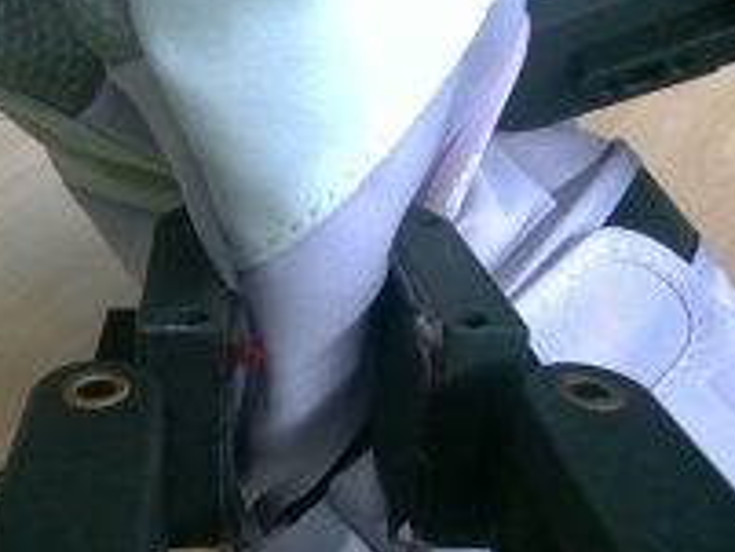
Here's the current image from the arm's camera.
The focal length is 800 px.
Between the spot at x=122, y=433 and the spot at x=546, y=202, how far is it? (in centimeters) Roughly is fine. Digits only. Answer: 7
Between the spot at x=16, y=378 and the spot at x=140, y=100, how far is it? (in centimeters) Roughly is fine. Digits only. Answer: 18
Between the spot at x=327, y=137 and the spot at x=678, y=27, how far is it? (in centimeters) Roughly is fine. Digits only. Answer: 7
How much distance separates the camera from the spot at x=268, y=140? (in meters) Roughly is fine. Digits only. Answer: 0.08
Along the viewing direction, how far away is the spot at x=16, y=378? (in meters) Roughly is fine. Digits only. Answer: 0.23
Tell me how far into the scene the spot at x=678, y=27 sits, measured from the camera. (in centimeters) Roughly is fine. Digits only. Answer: 13
